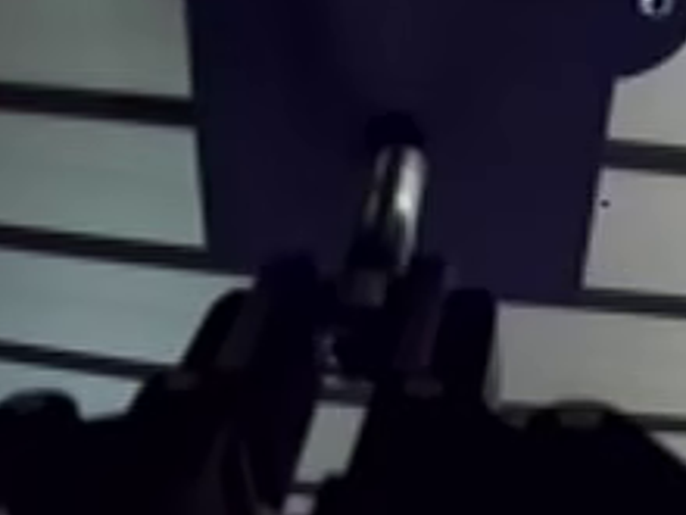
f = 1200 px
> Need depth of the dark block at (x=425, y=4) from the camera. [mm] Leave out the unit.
193
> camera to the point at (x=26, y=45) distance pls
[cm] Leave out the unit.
29.9
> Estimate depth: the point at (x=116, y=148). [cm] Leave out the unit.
31.7
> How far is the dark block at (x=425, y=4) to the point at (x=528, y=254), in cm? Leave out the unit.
5.5
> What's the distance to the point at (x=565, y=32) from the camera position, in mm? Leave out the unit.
191
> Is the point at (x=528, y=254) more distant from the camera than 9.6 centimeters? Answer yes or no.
Yes
